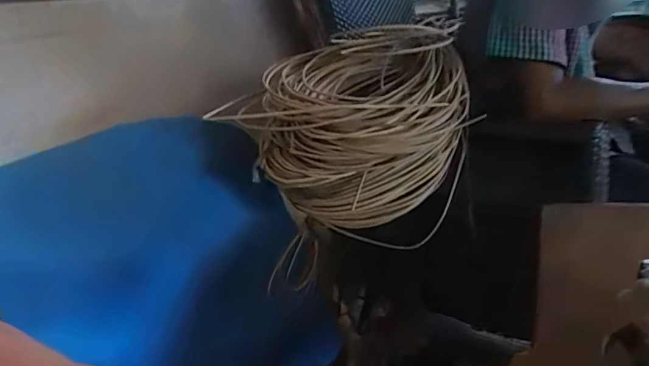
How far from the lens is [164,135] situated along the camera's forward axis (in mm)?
918

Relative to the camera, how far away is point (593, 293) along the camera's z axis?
0.81m

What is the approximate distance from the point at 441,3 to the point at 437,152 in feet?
5.32

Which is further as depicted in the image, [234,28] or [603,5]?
[234,28]

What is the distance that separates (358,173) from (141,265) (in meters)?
0.63

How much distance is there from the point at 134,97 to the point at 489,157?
1.975 feet

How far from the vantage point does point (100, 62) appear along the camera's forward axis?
816 mm

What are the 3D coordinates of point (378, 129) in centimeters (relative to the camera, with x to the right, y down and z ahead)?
(6.3, -6.3, 55.8)

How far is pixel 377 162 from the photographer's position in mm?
580

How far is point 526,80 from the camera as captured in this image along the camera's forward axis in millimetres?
683

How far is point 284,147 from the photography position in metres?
0.63

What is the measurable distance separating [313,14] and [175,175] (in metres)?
0.64

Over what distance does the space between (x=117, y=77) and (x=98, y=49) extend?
0.05 meters

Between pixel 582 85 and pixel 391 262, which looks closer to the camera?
pixel 582 85

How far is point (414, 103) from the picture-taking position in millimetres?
569

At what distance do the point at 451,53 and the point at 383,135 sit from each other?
0.801ft

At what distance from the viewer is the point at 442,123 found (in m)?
0.58

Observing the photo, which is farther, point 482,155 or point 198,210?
point 198,210

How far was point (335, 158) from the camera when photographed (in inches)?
22.78

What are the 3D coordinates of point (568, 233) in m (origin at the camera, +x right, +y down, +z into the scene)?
(0.380, 0.078, 0.738)

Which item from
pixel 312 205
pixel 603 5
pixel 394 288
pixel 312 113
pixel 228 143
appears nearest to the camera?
pixel 312 113

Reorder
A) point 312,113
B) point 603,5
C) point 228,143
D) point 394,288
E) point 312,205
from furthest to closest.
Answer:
1. point 394,288
2. point 228,143
3. point 603,5
4. point 312,205
5. point 312,113

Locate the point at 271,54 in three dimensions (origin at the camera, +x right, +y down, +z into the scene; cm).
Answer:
(-12.0, -28.9, 107.0)
